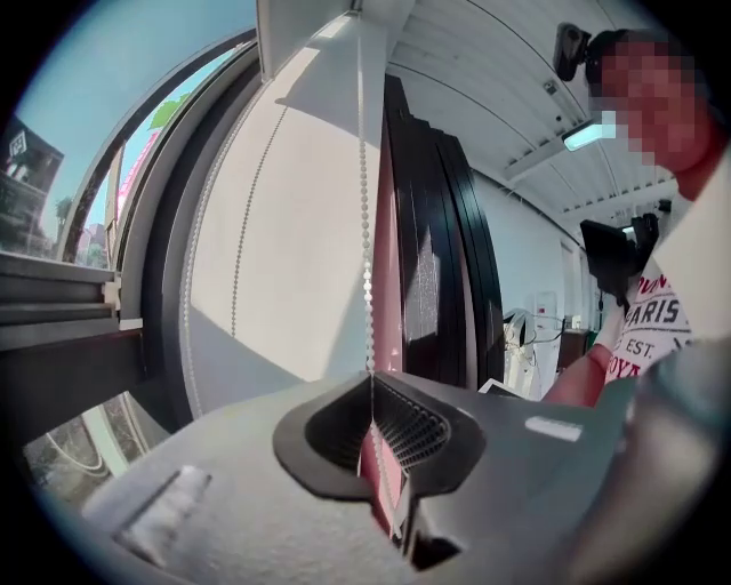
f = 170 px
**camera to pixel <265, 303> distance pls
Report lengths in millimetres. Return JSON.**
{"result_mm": 197}

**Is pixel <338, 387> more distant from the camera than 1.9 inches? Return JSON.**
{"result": true}

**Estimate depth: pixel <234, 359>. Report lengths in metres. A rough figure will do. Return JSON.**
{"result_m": 0.18}

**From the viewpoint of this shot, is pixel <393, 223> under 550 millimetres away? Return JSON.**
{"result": true}

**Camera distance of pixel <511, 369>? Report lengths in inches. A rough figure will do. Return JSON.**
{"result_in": 41}

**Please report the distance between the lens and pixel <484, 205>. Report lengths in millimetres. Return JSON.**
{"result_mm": 1661}

